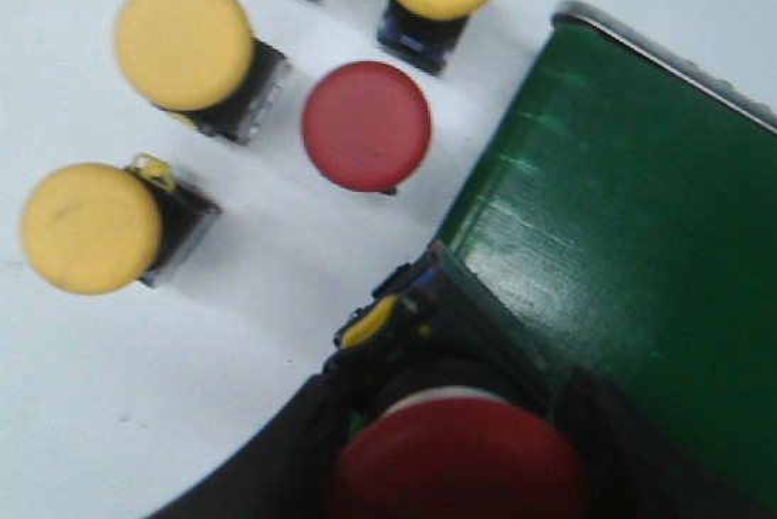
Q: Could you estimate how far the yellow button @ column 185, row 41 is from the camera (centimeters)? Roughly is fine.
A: Estimated at 20 centimeters.
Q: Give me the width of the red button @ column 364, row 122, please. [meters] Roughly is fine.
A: 0.04 meters wide.
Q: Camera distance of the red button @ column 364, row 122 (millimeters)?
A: Roughly 202 millimeters.
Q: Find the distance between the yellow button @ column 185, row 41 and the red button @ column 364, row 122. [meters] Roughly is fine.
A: I'd say 0.05 meters.
